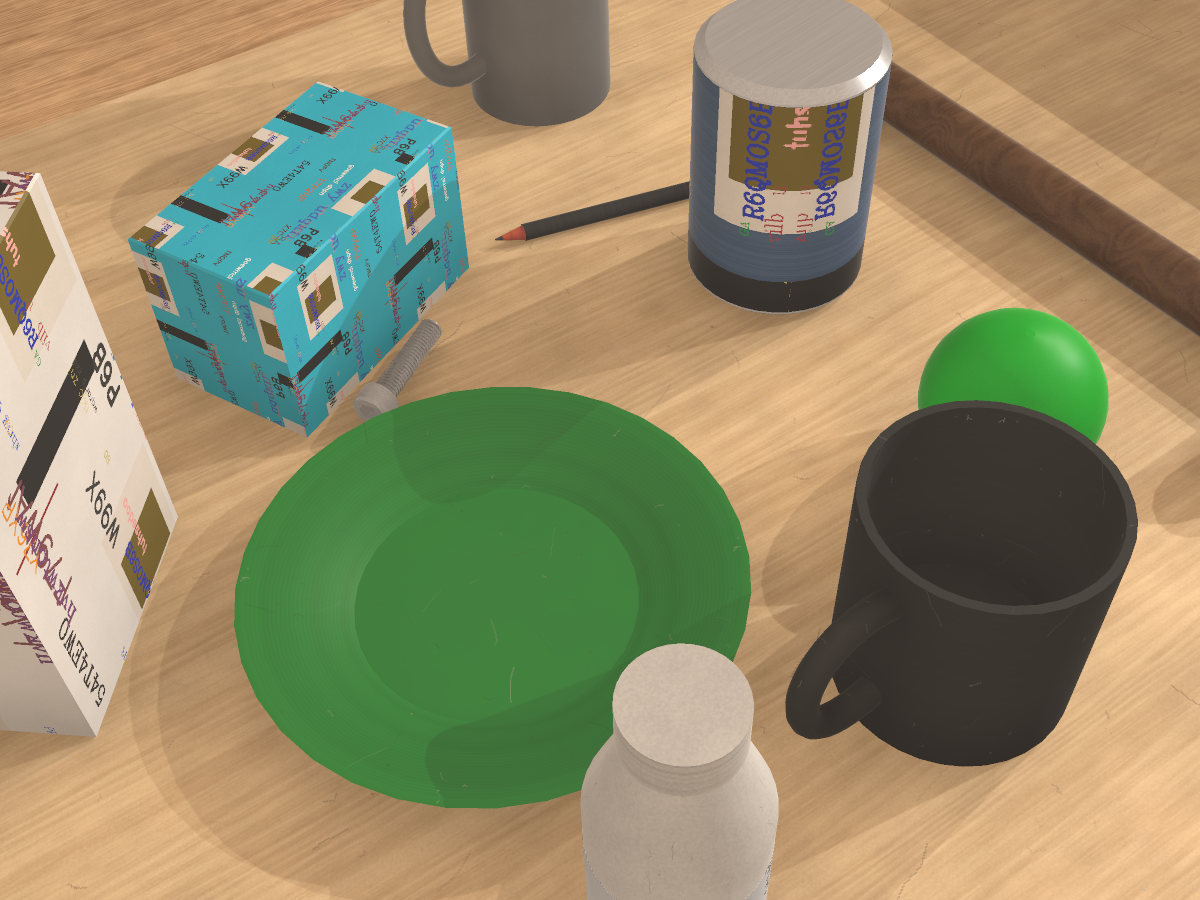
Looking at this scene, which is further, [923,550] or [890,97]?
[890,97]

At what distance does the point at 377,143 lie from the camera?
54.7cm

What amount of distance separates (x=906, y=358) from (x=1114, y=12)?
28.7 centimetres

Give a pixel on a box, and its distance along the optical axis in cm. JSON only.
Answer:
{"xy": [306, 254], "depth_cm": 50.5}

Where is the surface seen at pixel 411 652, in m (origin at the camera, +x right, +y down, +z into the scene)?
(-0.064, 0.068, 0.476)

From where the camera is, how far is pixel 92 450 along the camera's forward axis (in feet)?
1.465

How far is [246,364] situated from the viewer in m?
0.531

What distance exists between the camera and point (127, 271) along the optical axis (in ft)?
2.014

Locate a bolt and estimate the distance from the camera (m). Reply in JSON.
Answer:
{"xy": [397, 373], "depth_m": 0.553}

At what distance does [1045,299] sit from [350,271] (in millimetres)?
286

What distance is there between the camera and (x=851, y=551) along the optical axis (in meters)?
0.423

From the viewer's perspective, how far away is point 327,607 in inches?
19.05

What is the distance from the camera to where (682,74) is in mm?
701

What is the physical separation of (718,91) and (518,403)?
137mm

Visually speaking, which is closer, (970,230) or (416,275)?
(416,275)

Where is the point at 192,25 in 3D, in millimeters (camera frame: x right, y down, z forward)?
(-621, -647, 2146)

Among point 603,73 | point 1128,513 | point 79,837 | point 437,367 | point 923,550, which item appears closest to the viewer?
point 1128,513

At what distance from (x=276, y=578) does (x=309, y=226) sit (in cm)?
13.0

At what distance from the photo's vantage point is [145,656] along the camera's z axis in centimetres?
48.2
